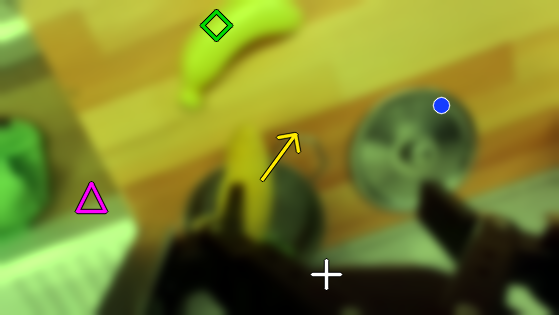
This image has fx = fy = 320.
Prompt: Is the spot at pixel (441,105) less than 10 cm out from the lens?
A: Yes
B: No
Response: B: No

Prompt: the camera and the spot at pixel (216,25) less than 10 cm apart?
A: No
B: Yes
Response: A: No

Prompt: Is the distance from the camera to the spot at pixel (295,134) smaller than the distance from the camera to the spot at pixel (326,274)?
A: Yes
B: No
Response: B: No

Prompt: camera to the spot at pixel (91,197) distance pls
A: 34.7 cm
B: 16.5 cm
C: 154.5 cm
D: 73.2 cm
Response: A: 34.7 cm

